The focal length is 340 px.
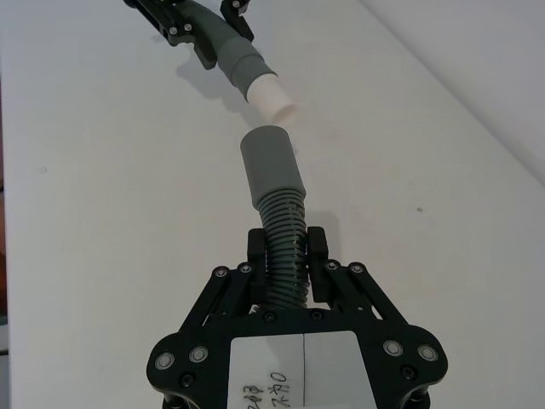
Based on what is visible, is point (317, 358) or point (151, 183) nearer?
point (317, 358)

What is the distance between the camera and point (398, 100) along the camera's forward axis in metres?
0.320

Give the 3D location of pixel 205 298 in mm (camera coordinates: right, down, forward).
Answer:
(-28, 39, 138)

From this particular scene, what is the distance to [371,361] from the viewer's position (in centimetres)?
10.1

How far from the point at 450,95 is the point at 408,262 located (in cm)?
20.0

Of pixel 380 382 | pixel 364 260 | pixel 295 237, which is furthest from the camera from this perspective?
pixel 364 260

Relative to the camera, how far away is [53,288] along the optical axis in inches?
7.97

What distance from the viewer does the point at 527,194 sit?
270 millimetres

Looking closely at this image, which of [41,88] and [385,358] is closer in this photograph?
[385,358]

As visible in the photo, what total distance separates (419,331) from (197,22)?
223 millimetres

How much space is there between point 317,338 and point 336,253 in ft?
0.409

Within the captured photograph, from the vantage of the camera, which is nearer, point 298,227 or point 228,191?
point 298,227

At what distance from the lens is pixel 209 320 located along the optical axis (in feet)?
0.424

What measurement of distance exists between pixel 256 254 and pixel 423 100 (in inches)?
10.23

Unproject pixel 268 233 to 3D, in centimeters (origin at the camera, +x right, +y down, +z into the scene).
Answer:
(-0.3, 1.5, 16.7)

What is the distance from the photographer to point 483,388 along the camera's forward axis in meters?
0.191

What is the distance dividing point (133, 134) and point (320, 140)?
0.509 feet

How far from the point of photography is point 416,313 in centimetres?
21.2

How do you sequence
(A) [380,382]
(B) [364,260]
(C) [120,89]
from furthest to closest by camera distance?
(C) [120,89] > (B) [364,260] > (A) [380,382]

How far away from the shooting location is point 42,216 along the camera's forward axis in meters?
0.228

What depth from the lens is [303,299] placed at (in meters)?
0.155

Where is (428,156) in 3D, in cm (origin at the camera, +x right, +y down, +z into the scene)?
(13.2, -4.1, 28.4)

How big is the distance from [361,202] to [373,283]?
119 mm
